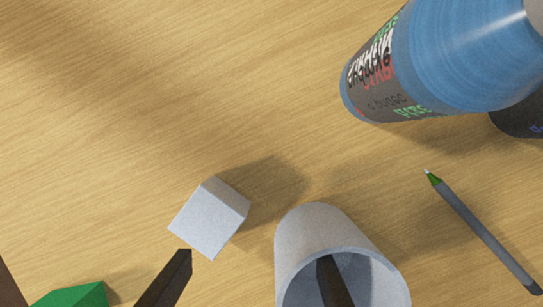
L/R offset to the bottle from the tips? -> With respect to the gripper tips, the lateral displacement of the bottle is 72 millimeters to the right.
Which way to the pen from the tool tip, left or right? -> Relative to my fingers, the pen is on my right.
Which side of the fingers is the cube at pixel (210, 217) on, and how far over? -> The left/right gap between the gripper fingers and the cube at pixel (210, 217) measures 31 millimeters to the left.
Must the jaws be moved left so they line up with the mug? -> No
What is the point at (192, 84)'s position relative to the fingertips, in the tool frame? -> My fingers reach the point at (192, 84) once I move 54 millimeters to the left, 104 millimeters up and 70 millimeters forward.
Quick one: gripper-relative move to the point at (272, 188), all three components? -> Using the gripper's own axes, the move from the fingertips to the point at (272, 188) is 9 millimeters to the right, 21 millimeters up and 68 millimeters forward.
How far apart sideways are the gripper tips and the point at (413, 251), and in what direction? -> The lateral offset of the point at (413, 251) from the gripper fingertips is 126 millimeters to the right.
